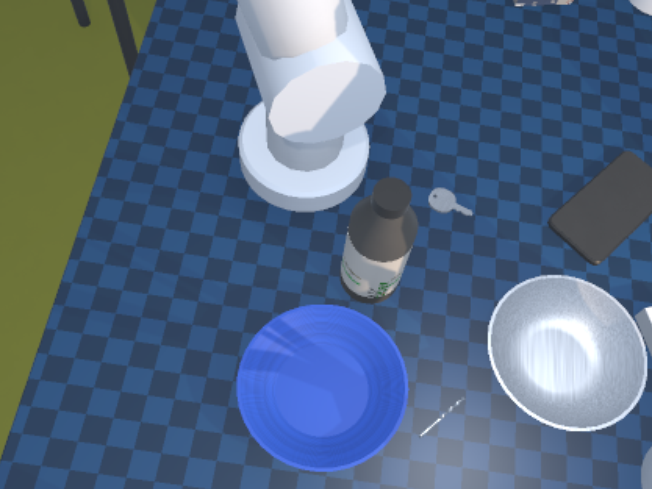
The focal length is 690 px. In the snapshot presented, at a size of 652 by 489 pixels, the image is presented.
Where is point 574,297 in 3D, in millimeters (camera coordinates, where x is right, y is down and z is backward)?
(235, 50, -640)

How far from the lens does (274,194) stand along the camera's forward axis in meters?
0.667

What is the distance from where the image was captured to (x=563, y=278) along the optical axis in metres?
0.632

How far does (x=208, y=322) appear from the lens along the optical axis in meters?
0.630

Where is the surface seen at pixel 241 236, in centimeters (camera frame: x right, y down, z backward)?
(-8.1, -0.7, -67.2)

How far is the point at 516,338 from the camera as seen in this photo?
0.635m

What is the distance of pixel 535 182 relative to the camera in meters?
0.723

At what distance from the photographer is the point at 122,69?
5.451 ft

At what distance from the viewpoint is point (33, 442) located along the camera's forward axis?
57.3cm

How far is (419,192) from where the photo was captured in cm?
70.7

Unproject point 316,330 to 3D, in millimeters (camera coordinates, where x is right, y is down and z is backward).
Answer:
(-8, 78, -620)

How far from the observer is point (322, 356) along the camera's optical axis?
617mm
